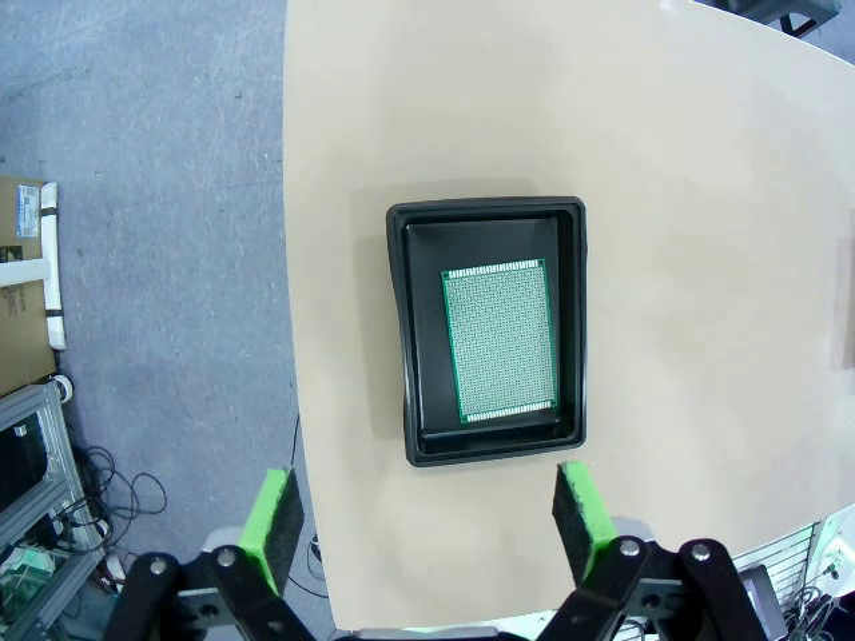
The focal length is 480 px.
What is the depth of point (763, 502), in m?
0.43
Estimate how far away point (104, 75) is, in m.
1.02
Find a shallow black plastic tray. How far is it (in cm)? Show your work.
Pixel: (437, 237)
Edge pixels: (484, 199), (499, 456)
Size in pixels = sqrt((499 - 484)^2 + (456 - 199)^2) = 257 px
True size: about 18.8 cm
Depth = focal length * true size / size in pixels = 480 * 18.8 / 257 = 35.1 cm
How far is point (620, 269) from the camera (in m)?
0.36
